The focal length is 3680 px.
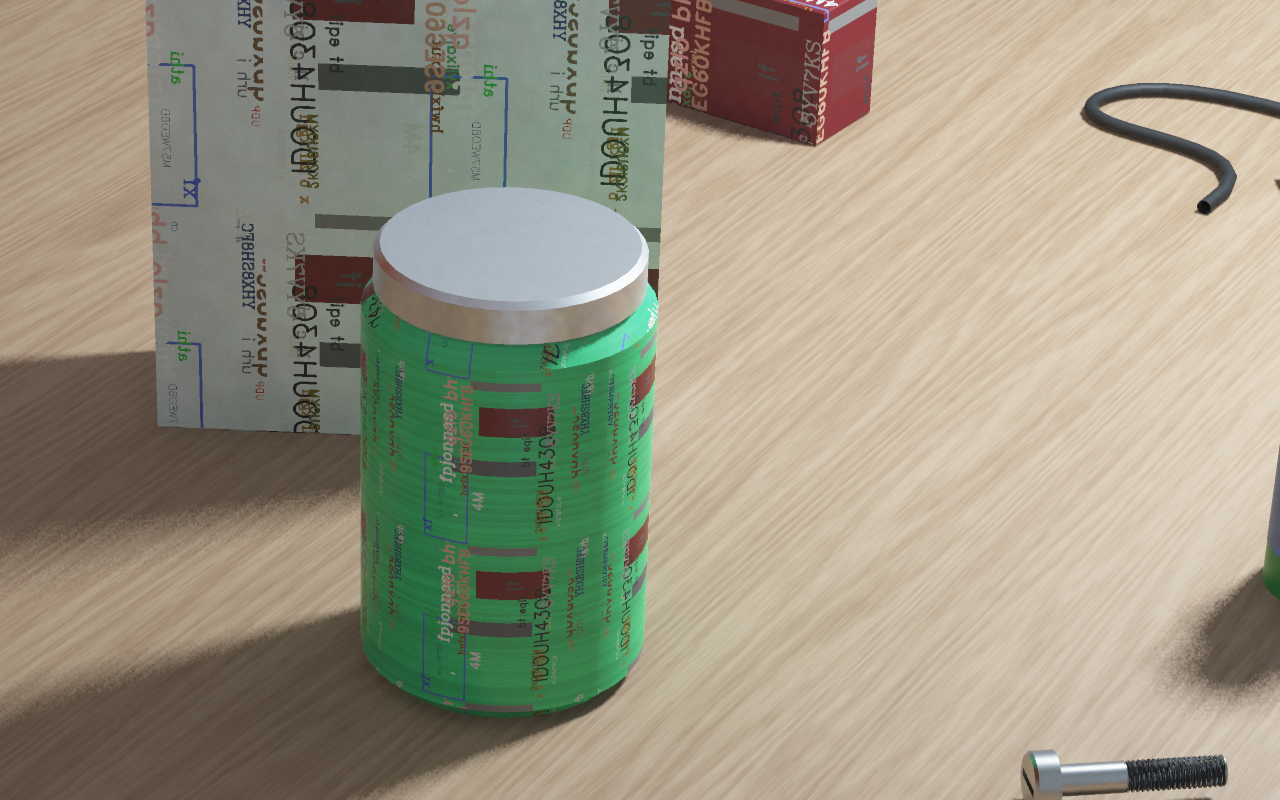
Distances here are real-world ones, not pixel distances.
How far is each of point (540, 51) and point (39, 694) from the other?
0.27 meters

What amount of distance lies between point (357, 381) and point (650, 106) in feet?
0.48

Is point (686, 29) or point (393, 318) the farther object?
point (686, 29)

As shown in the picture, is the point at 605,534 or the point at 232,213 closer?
the point at 605,534

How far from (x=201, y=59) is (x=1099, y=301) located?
0.38 metres

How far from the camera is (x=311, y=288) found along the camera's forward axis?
125.9 centimetres

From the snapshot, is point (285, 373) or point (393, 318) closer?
point (393, 318)

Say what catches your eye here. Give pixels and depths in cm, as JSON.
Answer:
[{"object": "jar", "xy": [506, 450], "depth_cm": 108.0}]

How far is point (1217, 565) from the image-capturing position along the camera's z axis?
4.033ft

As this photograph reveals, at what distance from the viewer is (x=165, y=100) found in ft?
4.03

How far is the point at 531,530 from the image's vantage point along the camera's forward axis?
43.07 inches

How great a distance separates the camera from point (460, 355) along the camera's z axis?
1071mm

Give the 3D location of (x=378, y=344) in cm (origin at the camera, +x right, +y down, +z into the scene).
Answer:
(-7.7, -1.6, 108.8)

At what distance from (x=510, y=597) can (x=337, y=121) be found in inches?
8.15

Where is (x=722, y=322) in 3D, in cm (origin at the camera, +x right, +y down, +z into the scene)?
(3.1, -2.9, 137.4)

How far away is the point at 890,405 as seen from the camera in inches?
52.01

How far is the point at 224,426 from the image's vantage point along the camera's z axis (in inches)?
50.60

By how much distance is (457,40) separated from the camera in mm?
1215
